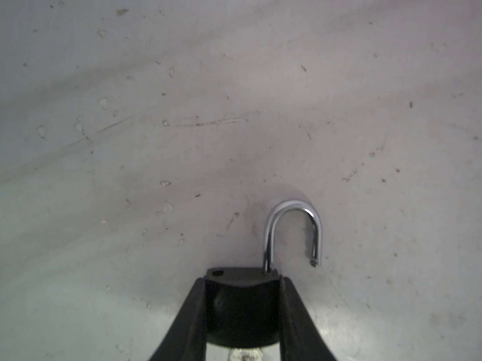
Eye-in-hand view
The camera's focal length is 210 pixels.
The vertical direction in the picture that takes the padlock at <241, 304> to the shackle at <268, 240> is up.
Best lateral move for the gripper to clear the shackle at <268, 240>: left.
